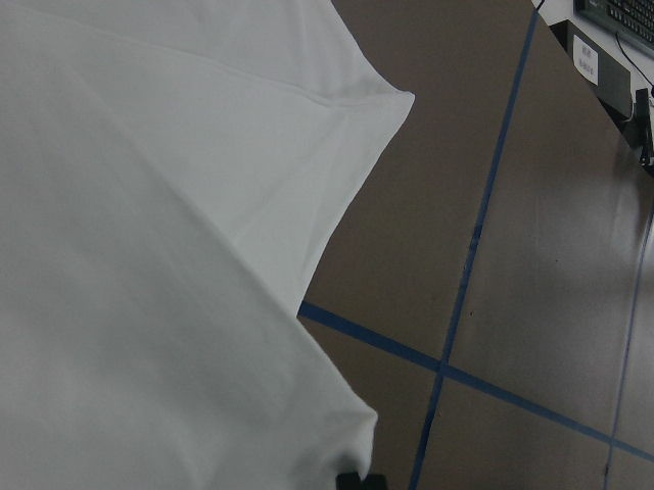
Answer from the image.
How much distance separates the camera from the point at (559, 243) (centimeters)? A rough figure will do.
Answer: 55 centimeters
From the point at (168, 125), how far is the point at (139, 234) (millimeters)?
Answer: 64 millimeters
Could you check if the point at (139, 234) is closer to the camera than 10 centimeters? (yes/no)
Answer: no
